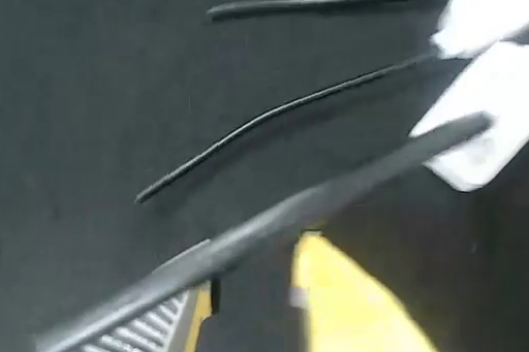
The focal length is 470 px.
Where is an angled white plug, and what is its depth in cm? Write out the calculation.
Location: (514, 84)
Edge pixels: (456, 80), (526, 141)
Size in pixels = sqrt((526 - 456)^2 + (141 - 80)^2) = 93 px
True size: about 3.1 cm
Depth = focal length * true size / size in pixels = 470 * 3.1 / 93 = 15.7 cm
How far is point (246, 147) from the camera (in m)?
0.189
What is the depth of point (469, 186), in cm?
16.8
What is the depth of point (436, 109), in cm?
17.0
